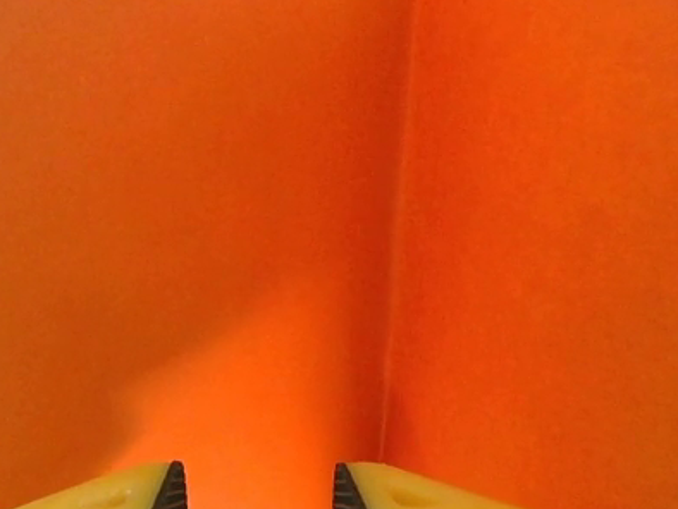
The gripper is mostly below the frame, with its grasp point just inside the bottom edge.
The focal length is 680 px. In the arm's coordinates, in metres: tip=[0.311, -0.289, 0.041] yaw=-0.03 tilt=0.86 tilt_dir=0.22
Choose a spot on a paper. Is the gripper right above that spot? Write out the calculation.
Paper: at (178, 171)
Going straight down, the gripper lands at: (163, 444)
Error right in the picture ≈ 0.005 m
Error up in the picture ≈ 0.042 m
Picture right, in the arm's axes = (cos(yaw), sin(yaw)) = (cos(-0.03), sin(-0.03)) = (1.000, -0.030)
Picture up, in the arm's axes = (-sin(yaw), cos(yaw)) = (0.030, 1.000)
Move = error right * picture right + error up * picture up = 0.005 * (1.000, -0.030) + 0.042 * (0.030, 1.000) = (0.006, 0.042) m
New position = tip + move = (0.311, -0.289) + (0.006, 0.042) = (0.317, -0.247) m
Length of the move = sqrt(0.006^2 + 0.042^2) = 0.042 m
Lined up (within 0.02 m)? 0.042 >= 0.02, so no
